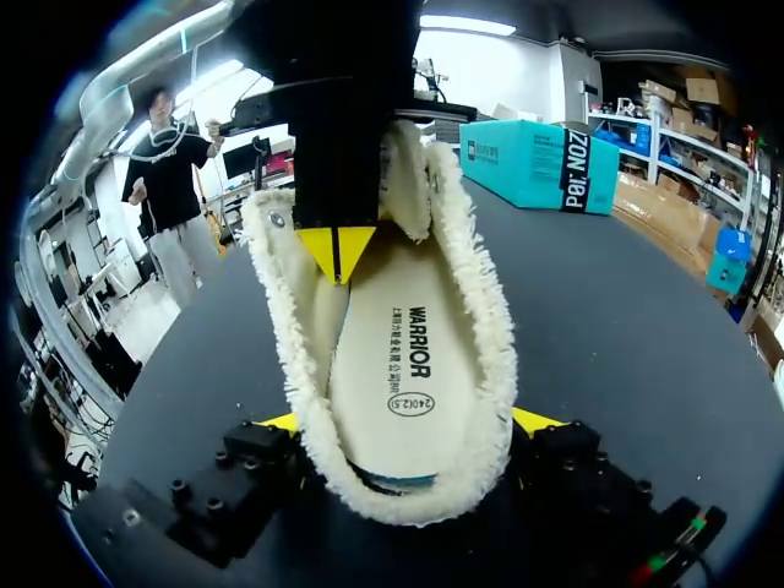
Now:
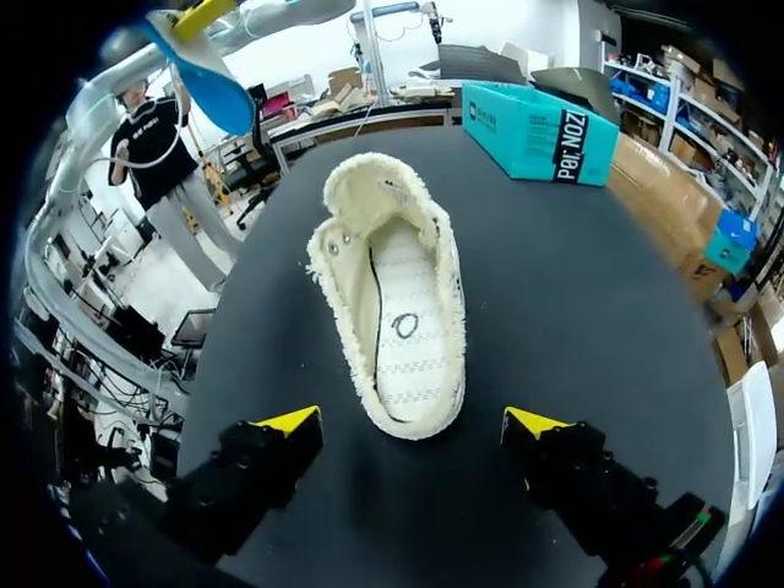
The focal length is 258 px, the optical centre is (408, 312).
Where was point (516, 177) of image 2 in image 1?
[523, 206]
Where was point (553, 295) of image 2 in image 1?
[596, 310]
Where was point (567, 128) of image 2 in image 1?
[571, 148]
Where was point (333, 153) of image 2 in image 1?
hidden
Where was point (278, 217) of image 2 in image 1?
hidden
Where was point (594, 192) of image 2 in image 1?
[602, 220]
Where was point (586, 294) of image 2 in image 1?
[629, 307]
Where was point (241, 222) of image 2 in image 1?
hidden
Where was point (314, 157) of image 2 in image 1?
hidden
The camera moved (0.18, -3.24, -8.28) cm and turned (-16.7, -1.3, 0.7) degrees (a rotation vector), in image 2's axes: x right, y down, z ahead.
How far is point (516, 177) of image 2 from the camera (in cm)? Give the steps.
In image 1: (523, 206)
Lens distortion: too large to triangulate
Depth by eye ≈ 36.9 cm
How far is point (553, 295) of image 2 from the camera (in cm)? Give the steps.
In image 1: (596, 310)
Lens distortion: too large to triangulate
Depth by eye ≈ 23.5 cm
